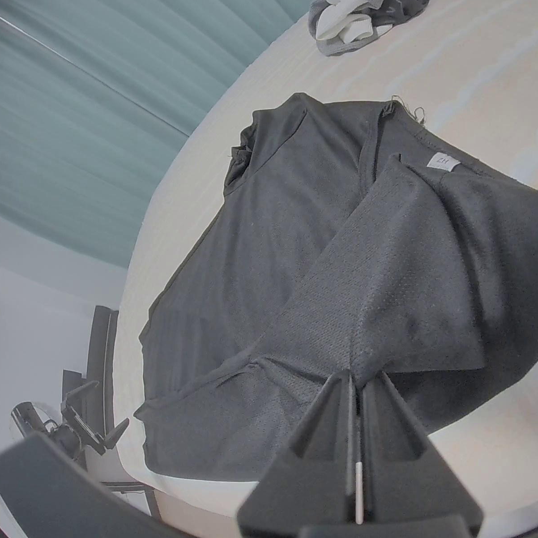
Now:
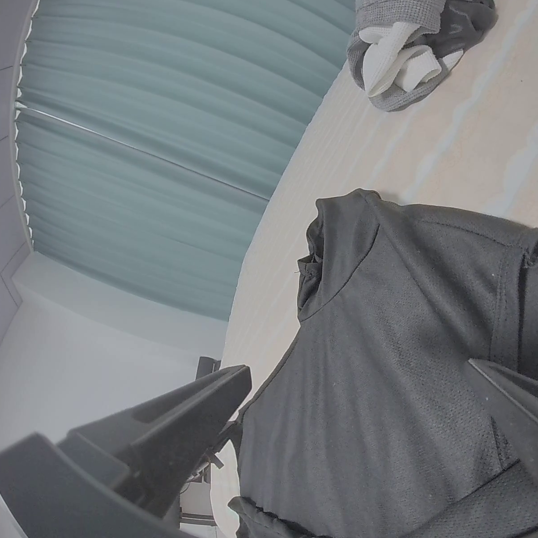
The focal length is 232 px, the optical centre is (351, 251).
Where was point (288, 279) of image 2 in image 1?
[211, 182]
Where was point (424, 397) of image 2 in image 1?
[320, 193]
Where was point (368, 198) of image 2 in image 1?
[301, 96]
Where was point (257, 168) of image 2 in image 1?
[185, 100]
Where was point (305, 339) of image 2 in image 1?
[229, 207]
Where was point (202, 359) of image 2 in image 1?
[98, 308]
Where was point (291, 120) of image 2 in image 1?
[232, 59]
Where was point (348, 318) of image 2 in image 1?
[270, 177]
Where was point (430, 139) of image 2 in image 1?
[351, 72]
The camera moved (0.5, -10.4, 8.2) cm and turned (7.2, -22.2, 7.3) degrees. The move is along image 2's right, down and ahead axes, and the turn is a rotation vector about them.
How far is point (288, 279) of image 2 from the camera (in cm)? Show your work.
Match in image 1: (211, 182)
Lens distortion: too large to triangulate
Estimated depth ≈ 40.9 cm
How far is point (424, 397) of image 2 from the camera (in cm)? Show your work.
Match in image 1: (320, 193)
Lens distortion: too large to triangulate
Estimated depth ≈ 11.0 cm
